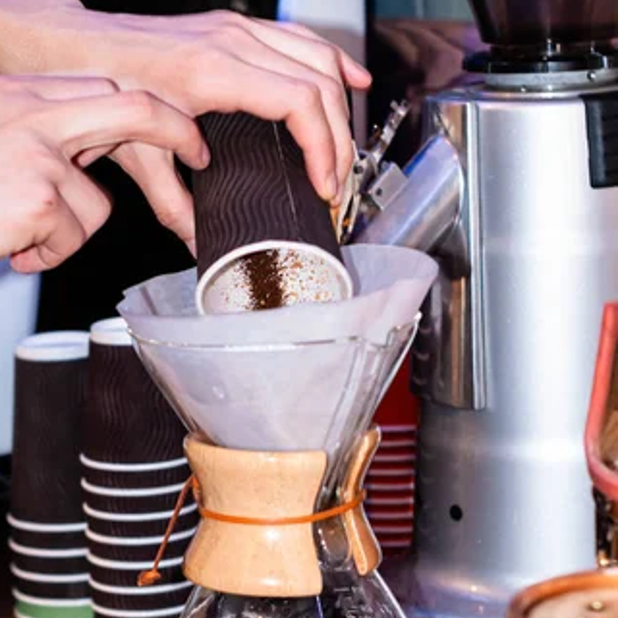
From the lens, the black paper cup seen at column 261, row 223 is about 1.222 m away.
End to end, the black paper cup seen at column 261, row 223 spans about 0.091 m.
